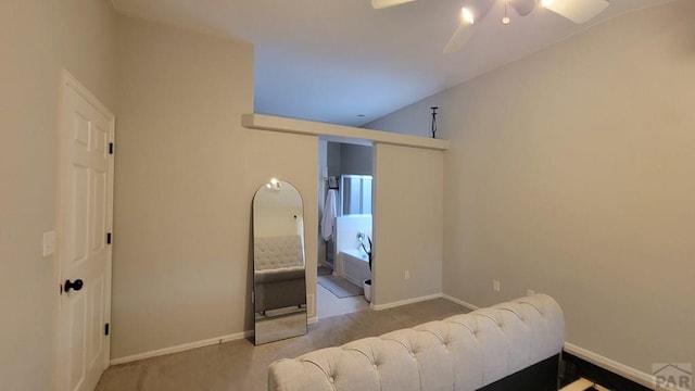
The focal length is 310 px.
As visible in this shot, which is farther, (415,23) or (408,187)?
(408,187)

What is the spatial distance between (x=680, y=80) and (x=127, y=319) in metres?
4.68

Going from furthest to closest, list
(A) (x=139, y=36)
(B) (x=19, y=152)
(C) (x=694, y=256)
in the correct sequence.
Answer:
(A) (x=139, y=36) → (C) (x=694, y=256) → (B) (x=19, y=152)

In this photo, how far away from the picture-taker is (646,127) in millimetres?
2379

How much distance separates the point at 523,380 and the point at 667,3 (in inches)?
113

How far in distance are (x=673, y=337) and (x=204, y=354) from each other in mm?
3676

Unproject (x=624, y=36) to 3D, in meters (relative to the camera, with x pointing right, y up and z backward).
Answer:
(2.26, 1.30, -2.49)

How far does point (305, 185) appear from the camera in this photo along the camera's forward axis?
11.0 ft

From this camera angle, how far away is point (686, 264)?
2172 millimetres

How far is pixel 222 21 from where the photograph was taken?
8.77ft

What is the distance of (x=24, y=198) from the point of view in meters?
1.27

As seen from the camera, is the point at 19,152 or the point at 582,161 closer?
the point at 19,152

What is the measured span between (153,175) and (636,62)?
4.10 metres

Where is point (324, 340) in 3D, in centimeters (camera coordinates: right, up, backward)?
(-23, -143, -302)

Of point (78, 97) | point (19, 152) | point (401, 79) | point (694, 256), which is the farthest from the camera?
point (401, 79)

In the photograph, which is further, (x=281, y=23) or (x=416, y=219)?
(x=416, y=219)

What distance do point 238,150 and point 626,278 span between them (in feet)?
11.6

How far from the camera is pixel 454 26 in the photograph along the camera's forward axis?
8.68 feet

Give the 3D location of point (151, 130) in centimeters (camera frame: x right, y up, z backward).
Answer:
(-171, 56, -267)

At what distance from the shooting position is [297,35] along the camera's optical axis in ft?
9.34

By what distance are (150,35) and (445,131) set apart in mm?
3504

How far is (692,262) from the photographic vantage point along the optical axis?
2150 millimetres

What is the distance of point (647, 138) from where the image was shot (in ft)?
7.79
